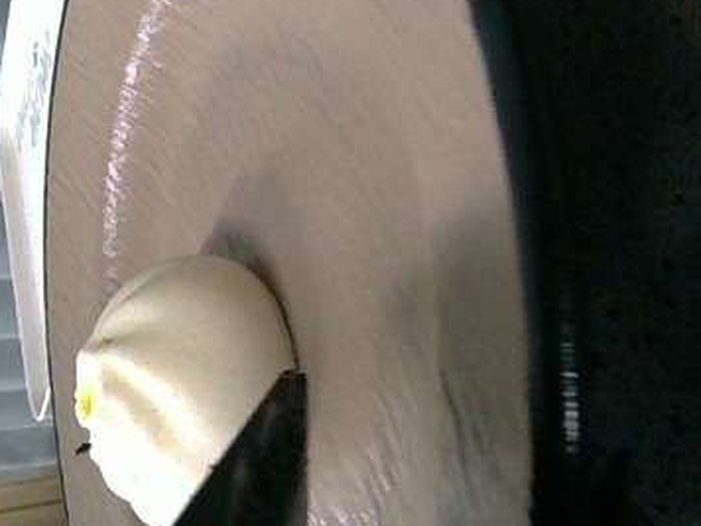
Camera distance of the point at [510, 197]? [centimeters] approximately 7.0 centimeters
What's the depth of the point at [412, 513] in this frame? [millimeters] approximately 123 millimeters
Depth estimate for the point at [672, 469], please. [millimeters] approximately 117 millimeters
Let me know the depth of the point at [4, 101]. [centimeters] approximately 58.6 centimeters
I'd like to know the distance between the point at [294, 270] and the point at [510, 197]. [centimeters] approximately 8.8 centimeters
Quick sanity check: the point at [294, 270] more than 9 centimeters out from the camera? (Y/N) Y
